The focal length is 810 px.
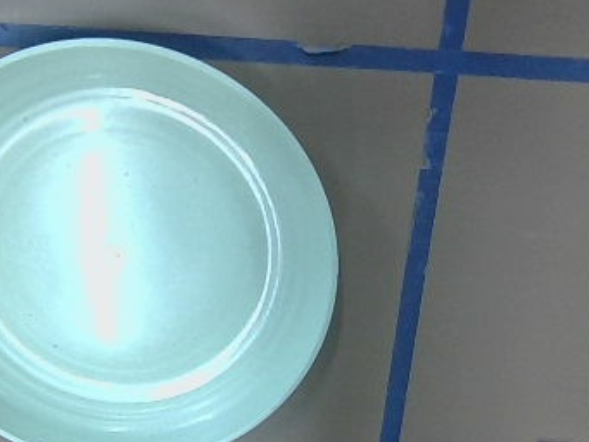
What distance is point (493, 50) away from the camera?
348 mm

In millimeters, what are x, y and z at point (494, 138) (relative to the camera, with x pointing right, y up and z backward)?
(86, 35, -359)

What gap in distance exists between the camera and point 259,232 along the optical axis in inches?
14.15

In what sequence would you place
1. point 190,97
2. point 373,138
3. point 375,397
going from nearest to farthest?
point 190,97 → point 373,138 → point 375,397

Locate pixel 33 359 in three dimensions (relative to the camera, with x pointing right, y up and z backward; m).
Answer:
(-0.124, -0.066, -0.374)

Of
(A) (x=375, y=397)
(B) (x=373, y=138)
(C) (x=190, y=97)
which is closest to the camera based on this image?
(C) (x=190, y=97)

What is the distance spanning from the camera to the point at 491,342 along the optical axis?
0.389 m

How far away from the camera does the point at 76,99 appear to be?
0.336 metres

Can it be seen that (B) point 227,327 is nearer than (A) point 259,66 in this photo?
No

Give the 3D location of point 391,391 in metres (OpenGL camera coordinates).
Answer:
(0.047, -0.083, -0.395)

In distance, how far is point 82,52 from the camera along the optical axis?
1.044ft

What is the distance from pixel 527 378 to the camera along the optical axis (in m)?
0.396

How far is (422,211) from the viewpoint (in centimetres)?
36.8

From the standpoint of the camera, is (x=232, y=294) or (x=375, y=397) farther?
(x=375, y=397)

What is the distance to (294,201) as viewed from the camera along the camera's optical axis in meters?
0.347

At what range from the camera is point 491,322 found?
386mm

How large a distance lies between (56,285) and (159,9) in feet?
0.433

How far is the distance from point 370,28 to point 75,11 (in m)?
0.123

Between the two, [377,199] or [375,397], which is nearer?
[377,199]

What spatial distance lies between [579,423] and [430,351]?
0.279 feet

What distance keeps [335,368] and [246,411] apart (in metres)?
0.050

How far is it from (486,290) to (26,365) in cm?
21.9

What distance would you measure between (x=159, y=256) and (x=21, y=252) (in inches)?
2.48
